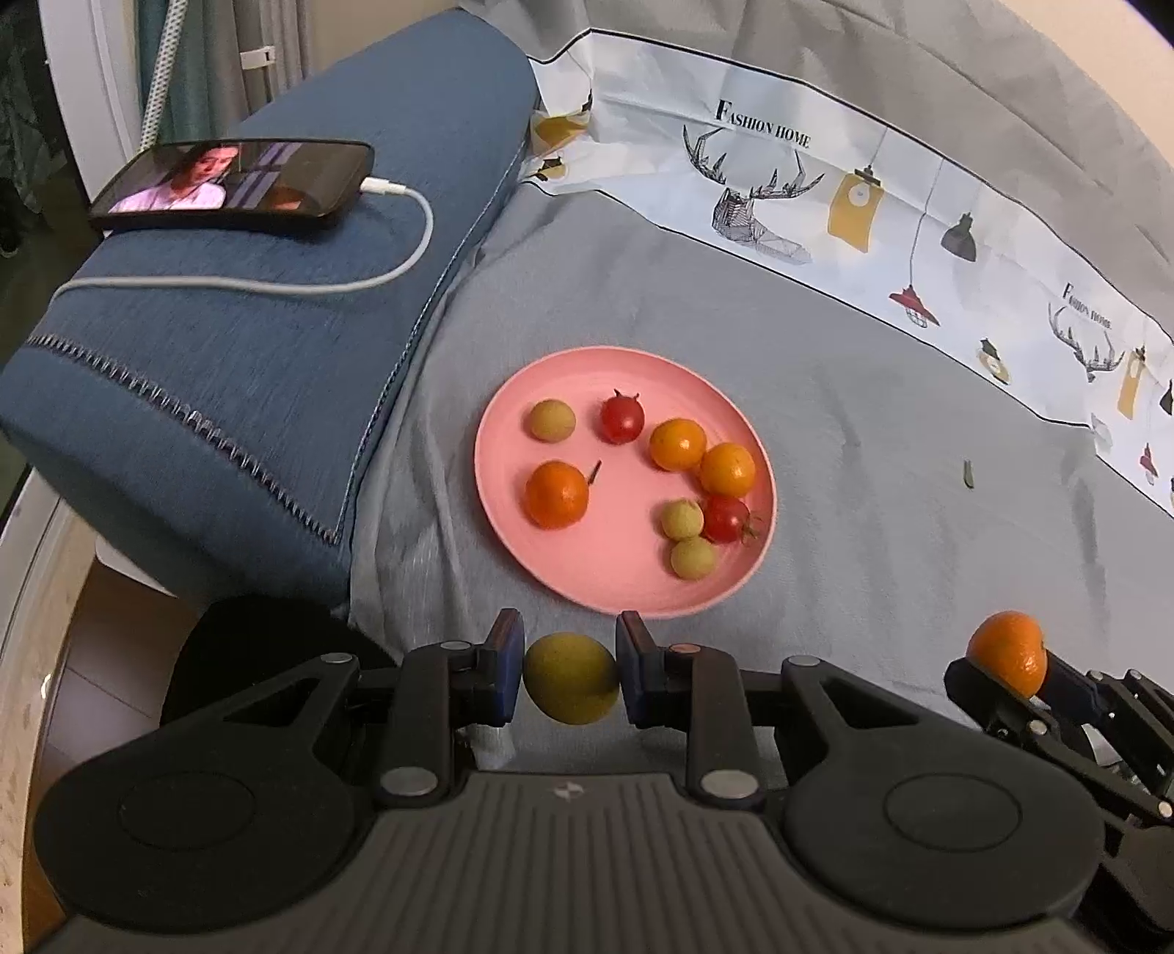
(1) If the photo were rotated 180 degrees, would the phone be to the left or right of the yellow-green fruit at x=569, y=674?
Solution: right
(2) Turn this photo 90° to the right: does the phone end up above or below the yellow-green fruit at x=569, y=674?
Solution: above
(3) Discarding the one that sits lower in the picture, which of the phone or the yellow-green fruit at x=569, y=674 is kept?
Solution: the phone
(4) If the two objects were slid sideways until they lined up along the camera's line of sight, which would be blocked from view, the phone or the yellow-green fruit at x=569, y=674?
Solution: the phone
(5) If a photographer sorted just the yellow-green fruit at x=569, y=674 and the phone into near and far layers, would the phone go in the foreground or the background?
Solution: the background
